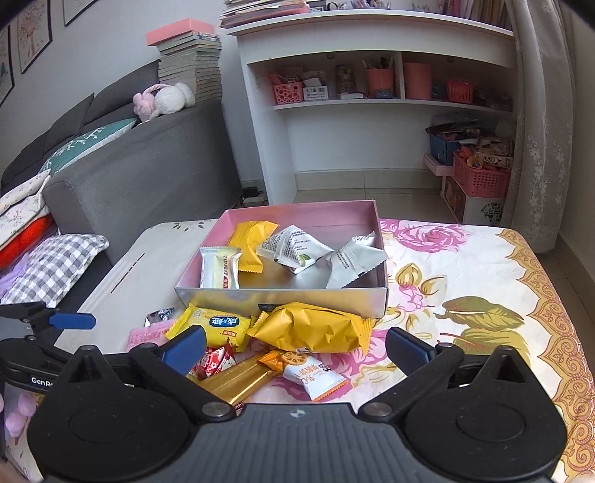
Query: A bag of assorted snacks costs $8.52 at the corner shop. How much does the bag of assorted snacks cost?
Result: $8.52
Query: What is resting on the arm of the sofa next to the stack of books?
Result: A white and pink stuffed toy
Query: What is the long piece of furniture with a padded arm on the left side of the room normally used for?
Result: It is normally used for sitting or lounging on.
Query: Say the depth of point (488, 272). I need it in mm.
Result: 315 mm
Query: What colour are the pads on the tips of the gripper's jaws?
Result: Blue
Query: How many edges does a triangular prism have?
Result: Nine edges
